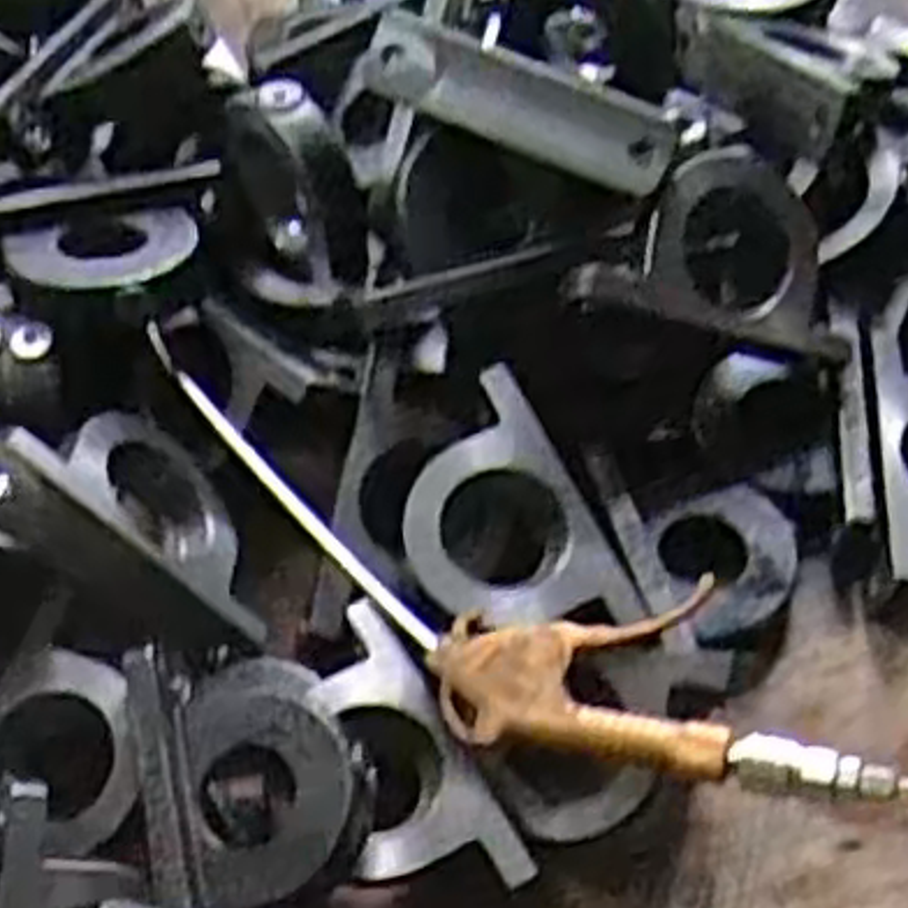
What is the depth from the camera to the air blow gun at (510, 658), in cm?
64.7
